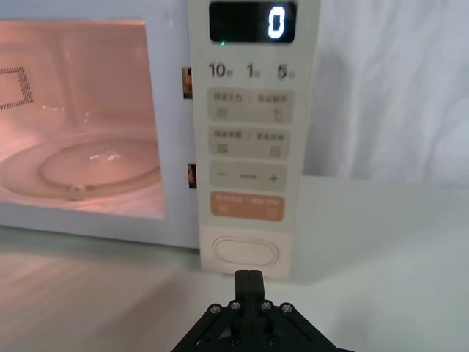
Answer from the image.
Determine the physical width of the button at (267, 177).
0.02 meters
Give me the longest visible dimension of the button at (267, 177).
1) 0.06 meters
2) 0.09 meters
1) 0.06 meters
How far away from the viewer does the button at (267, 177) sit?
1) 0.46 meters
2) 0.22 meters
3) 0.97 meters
2) 0.22 meters
